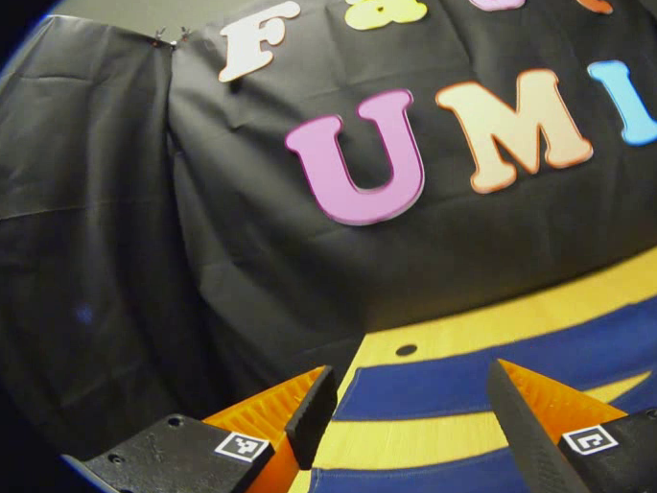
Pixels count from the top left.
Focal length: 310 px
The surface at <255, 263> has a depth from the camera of 754 mm.
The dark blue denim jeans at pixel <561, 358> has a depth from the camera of 369 mm.
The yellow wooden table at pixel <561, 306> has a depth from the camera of 523 mm.
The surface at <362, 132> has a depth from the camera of 614 mm.
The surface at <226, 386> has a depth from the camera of 809 mm.
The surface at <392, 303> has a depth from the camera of 708 mm.
